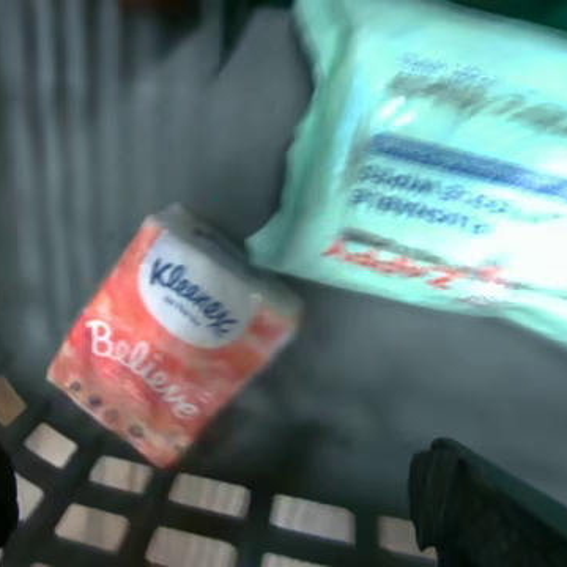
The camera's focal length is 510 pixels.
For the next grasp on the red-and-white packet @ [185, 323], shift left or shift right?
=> Easy: left.
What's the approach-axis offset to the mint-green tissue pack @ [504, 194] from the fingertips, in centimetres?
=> 5.9 centimetres in the pointing direction.
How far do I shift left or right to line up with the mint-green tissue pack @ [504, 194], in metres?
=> Approximately 0.075 metres to the right.
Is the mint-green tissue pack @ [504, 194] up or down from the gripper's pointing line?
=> Go up.
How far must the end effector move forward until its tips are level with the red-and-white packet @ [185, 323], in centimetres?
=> I'd say 6.7 centimetres.
